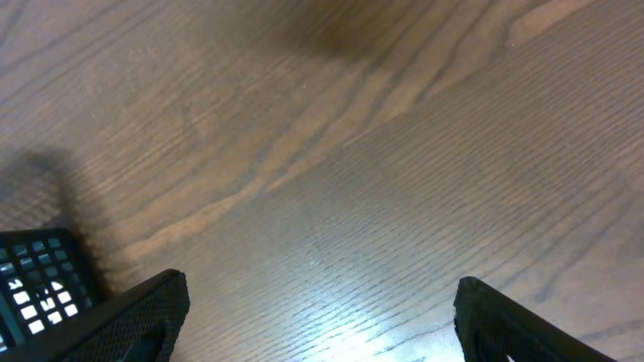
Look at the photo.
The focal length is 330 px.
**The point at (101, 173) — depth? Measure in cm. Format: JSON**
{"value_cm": 30.4}

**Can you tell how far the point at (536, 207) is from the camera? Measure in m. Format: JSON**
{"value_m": 0.246}

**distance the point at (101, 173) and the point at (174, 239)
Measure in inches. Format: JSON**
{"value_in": 3.8}

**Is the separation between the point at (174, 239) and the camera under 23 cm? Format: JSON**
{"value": false}

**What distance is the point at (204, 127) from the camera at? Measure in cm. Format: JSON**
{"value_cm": 28.6}

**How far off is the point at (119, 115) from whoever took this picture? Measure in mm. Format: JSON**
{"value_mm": 299}

